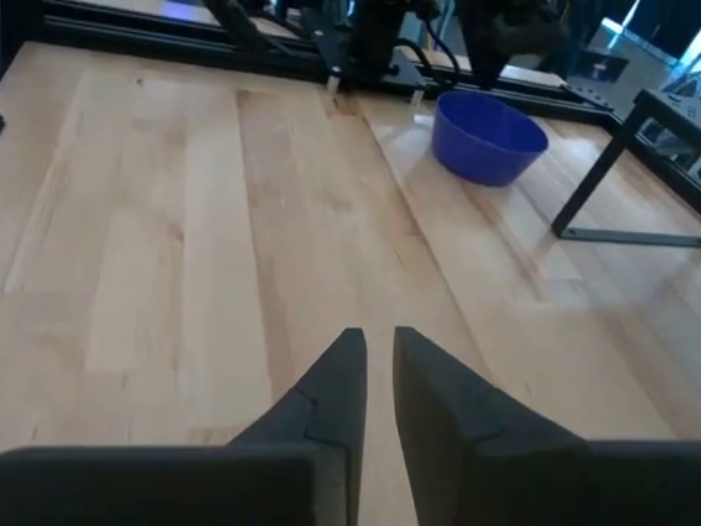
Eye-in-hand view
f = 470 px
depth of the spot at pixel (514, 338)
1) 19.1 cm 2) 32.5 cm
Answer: 2
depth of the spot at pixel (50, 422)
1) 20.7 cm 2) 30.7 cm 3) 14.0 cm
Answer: 1
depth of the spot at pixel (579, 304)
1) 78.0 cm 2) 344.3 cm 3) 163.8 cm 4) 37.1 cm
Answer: 4
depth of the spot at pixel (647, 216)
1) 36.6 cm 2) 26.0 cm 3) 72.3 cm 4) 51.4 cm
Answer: 4
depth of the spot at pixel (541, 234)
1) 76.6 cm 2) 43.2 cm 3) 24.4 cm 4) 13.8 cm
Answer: 2
